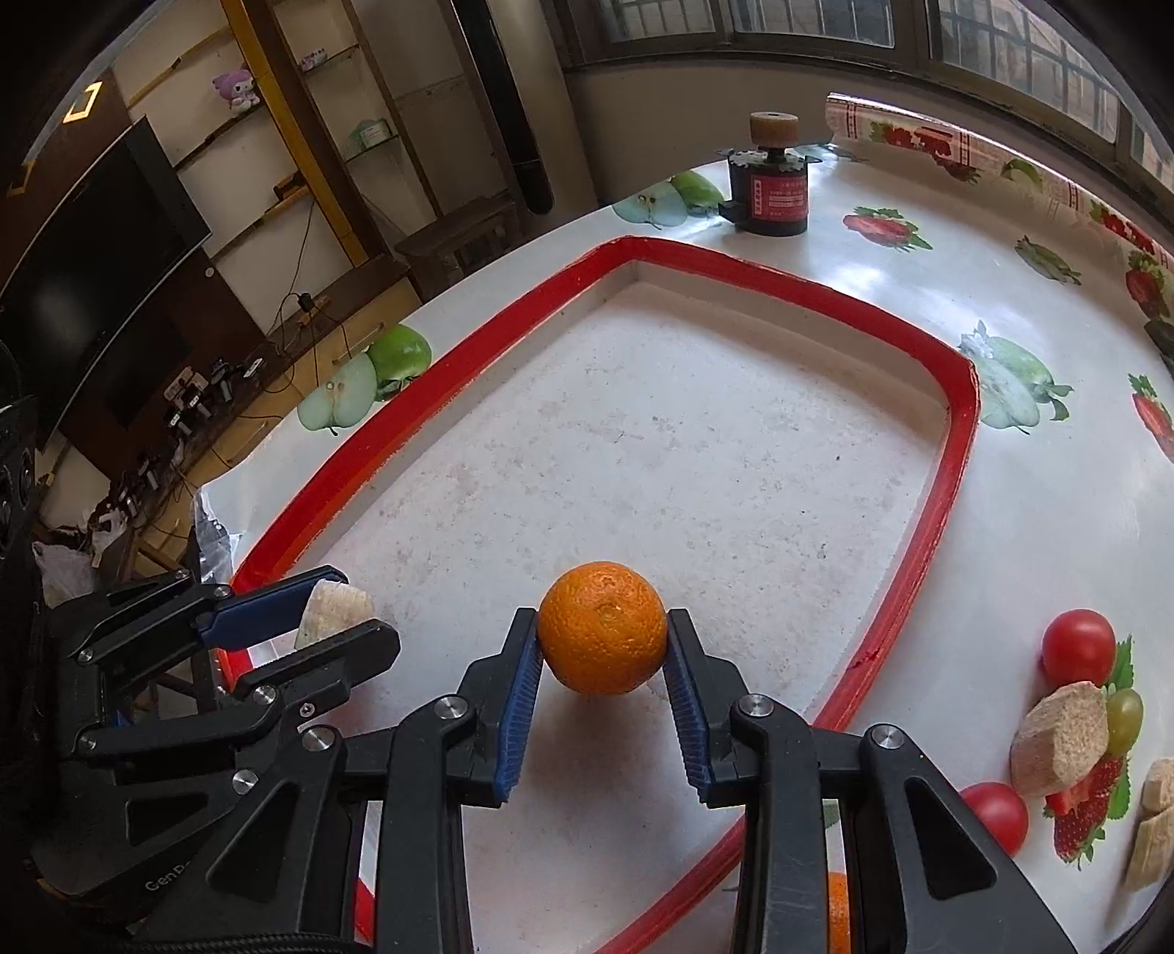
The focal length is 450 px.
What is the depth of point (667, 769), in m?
0.118
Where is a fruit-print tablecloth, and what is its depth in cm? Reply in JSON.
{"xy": [880, 249], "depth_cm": 23.6}
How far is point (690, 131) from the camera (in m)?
1.193
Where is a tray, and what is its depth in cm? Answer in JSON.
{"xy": [946, 470], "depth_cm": 12.9}
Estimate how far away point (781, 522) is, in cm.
15.1
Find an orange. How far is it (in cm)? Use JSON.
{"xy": [602, 627], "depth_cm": 10.5}
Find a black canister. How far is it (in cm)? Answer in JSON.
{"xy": [770, 195], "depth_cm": 23.7}
